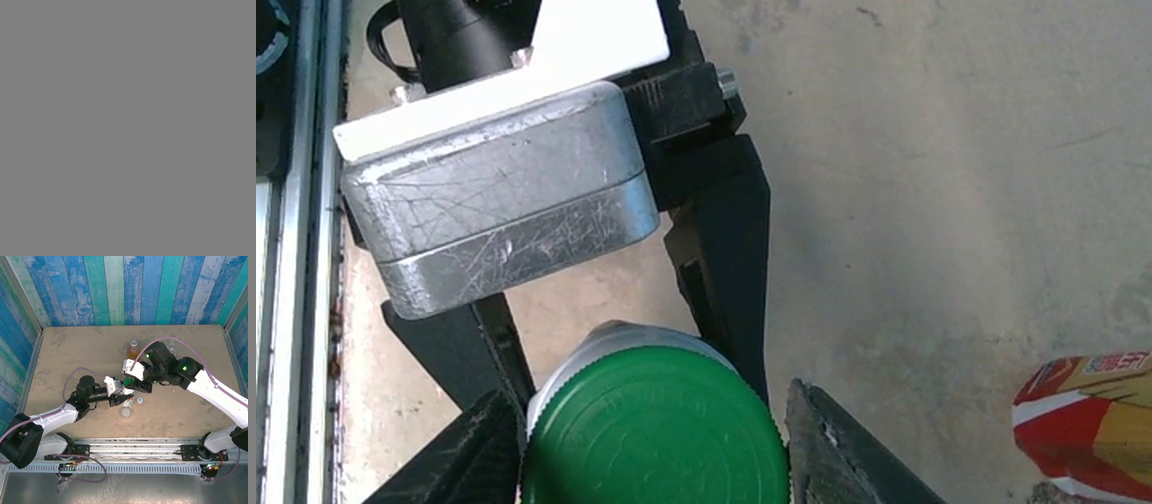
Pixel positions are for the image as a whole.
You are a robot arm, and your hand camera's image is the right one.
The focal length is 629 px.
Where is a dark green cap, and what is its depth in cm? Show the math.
Location: (656, 475)
Edge pixels: (523, 457), (786, 457)
Size in the image = 786 − 523 = 263 px
Real size ≈ 3.8 cm
Depth = focal length × real size ÷ size in the image = 629 × 3.8 ÷ 263 = 9.1 cm
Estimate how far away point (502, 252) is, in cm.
8.7
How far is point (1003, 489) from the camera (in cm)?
35.2
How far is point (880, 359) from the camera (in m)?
0.37
